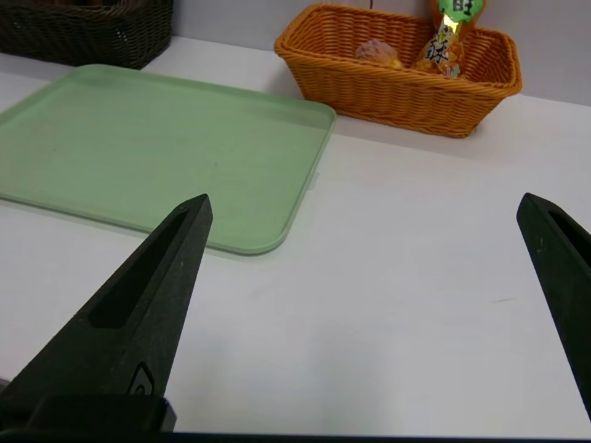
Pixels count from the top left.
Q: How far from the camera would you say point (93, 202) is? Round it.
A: ~16 inches
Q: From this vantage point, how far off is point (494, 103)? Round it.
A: ~17 inches
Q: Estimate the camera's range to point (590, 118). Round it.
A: ~22 inches
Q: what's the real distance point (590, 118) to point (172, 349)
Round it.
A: ~26 inches
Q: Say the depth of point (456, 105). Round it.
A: ~18 inches
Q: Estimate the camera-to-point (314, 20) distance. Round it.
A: ~23 inches
